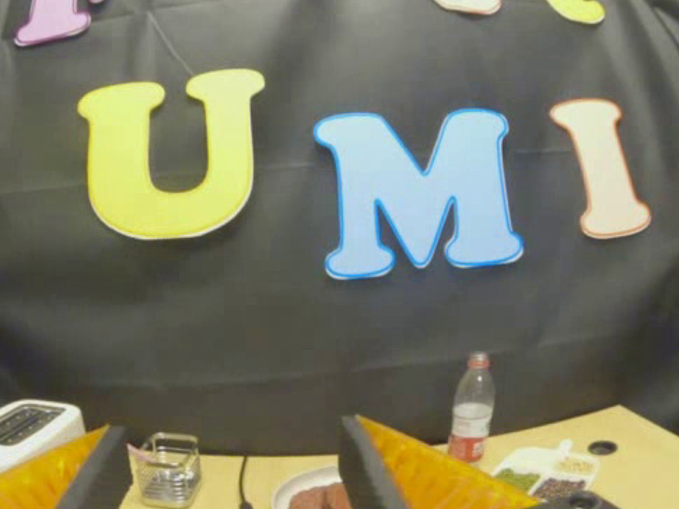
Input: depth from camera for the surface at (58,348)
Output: Approx. 0.684 m.
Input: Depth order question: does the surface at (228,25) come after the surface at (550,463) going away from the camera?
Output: Yes.
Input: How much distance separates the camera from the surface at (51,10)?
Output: Approx. 0.710 m.
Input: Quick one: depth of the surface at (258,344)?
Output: Approx. 0.733 m.
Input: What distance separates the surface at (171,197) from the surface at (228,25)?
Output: Approx. 0.415 m.
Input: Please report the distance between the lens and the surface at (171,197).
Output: Approx. 0.707 m.
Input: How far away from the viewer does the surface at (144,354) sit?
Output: Approx. 0.709 m.
